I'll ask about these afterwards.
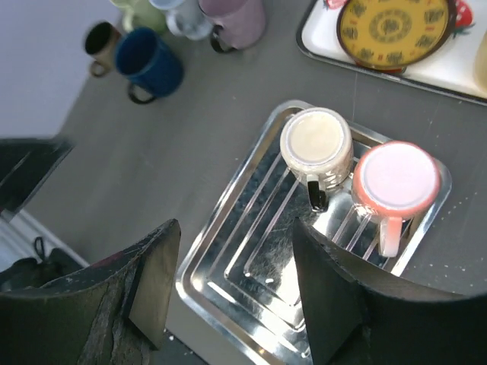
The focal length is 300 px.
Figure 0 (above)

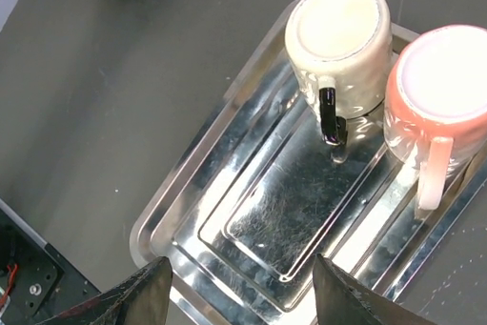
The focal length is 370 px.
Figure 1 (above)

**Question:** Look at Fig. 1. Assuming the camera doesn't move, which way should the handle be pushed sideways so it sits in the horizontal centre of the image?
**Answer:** left

